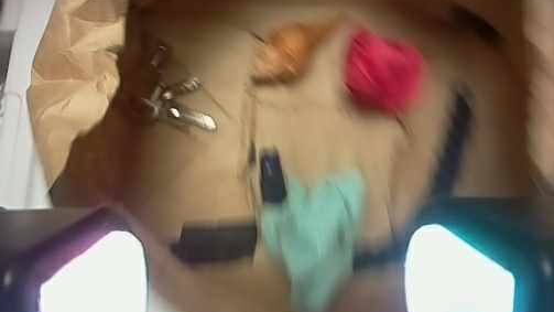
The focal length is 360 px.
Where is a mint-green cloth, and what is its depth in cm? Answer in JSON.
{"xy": [317, 233], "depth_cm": 18.5}
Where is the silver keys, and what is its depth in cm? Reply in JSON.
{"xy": [194, 118], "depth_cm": 24.7}
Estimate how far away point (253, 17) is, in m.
0.27
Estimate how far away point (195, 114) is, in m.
0.25
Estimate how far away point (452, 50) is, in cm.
26.3
